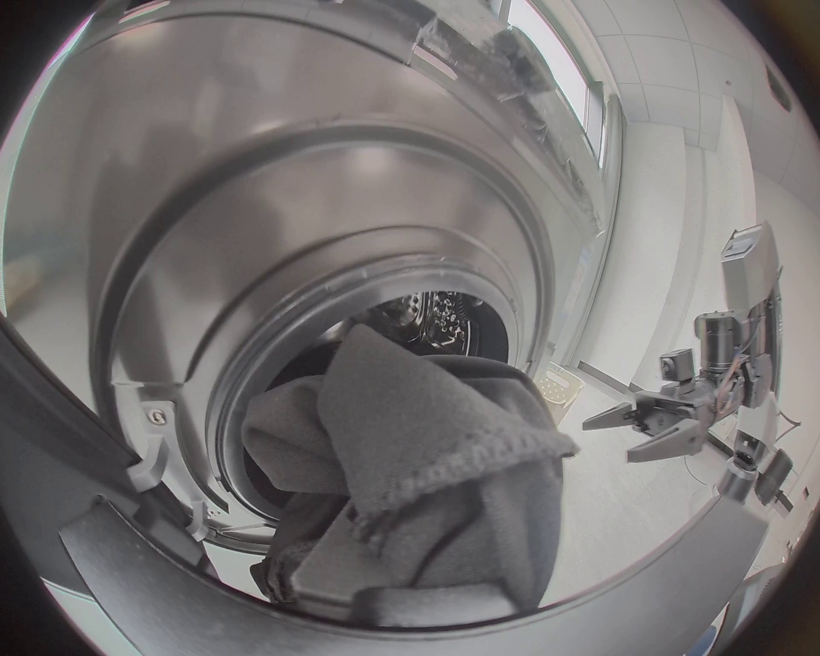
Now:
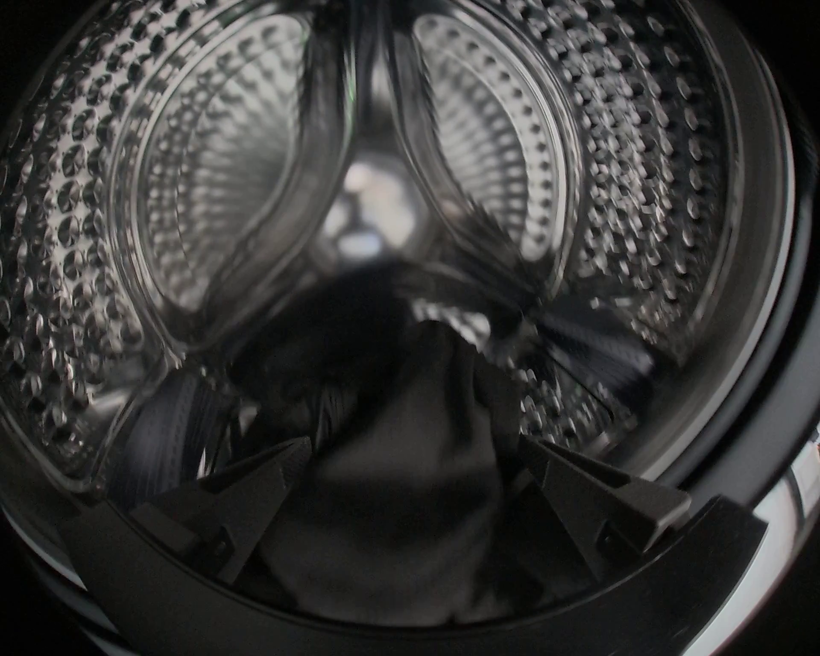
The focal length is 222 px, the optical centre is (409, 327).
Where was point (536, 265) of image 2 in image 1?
[409, 328]
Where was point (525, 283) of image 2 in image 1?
[402, 338]
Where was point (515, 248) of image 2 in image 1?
[395, 323]
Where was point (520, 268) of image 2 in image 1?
[399, 331]
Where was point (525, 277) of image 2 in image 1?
[402, 335]
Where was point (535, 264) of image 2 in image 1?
[408, 328]
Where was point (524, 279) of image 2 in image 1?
[402, 336]
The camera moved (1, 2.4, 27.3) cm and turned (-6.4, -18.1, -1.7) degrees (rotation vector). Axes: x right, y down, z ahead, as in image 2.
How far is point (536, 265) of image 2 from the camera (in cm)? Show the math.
Same point in image 1: (409, 328)
Lens distortion: too large to triangulate
Depth ~ 25.9 cm
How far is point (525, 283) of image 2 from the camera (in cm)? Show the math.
Same point in image 1: (402, 338)
Lens distortion: too large to triangulate
Depth ~ 26.2 cm
